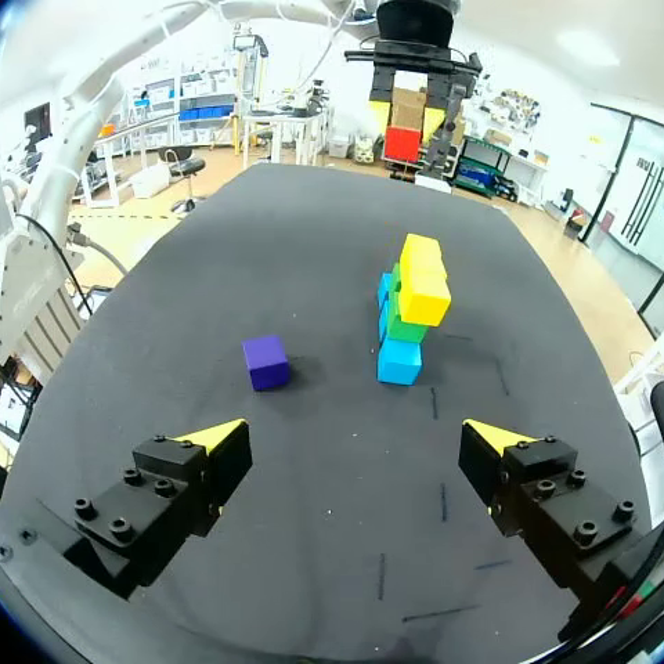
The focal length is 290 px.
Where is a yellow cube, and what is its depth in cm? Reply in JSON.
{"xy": [426, 298], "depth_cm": 20.5}
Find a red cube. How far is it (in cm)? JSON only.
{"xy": [401, 141], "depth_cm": 22.4}
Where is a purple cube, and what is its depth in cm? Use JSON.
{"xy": [266, 358], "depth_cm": 21.0}
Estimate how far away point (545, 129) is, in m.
3.10
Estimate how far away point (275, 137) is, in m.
2.32
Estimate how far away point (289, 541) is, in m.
0.14
